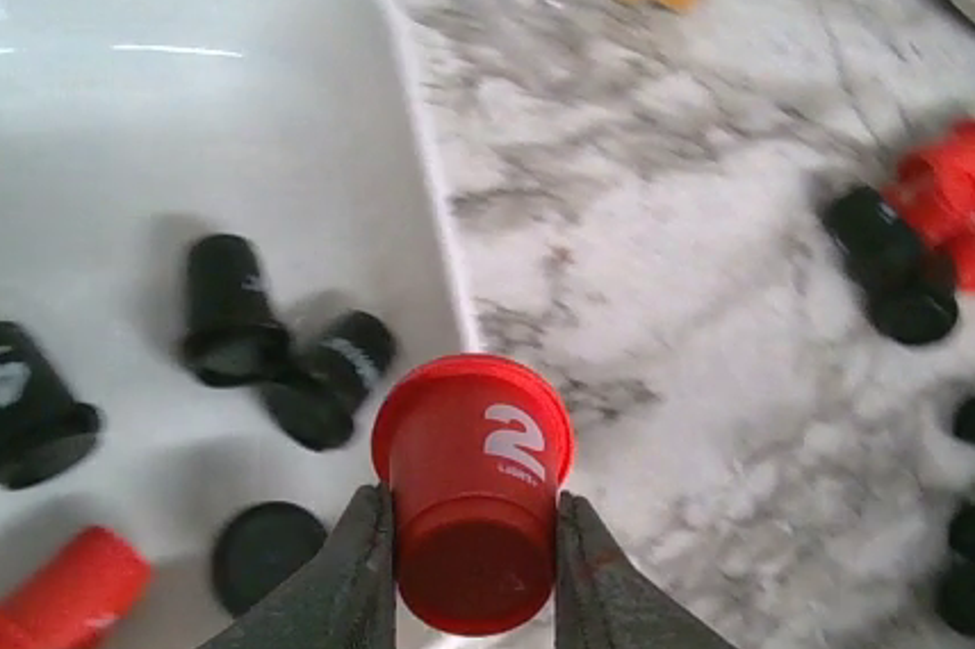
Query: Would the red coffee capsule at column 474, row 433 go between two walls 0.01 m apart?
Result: nope
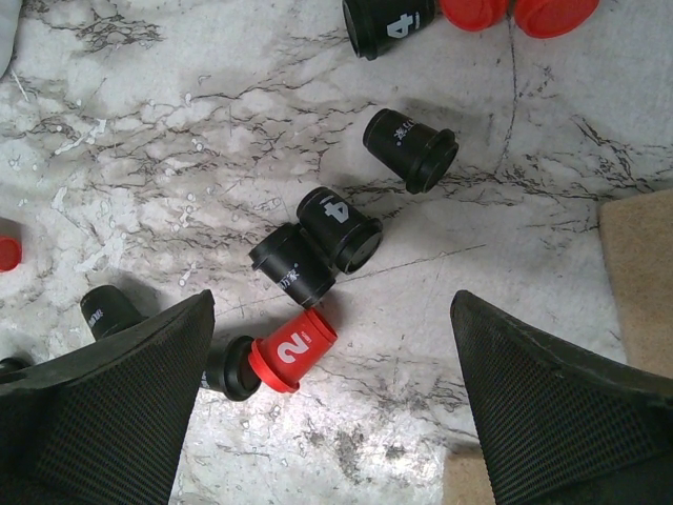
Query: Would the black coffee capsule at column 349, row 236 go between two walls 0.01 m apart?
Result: nope
